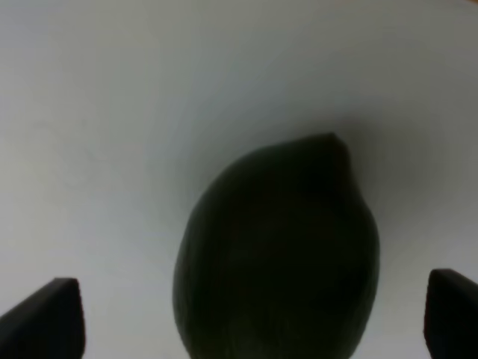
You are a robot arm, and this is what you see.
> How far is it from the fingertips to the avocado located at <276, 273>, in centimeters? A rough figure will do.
My estimate: 1 cm.
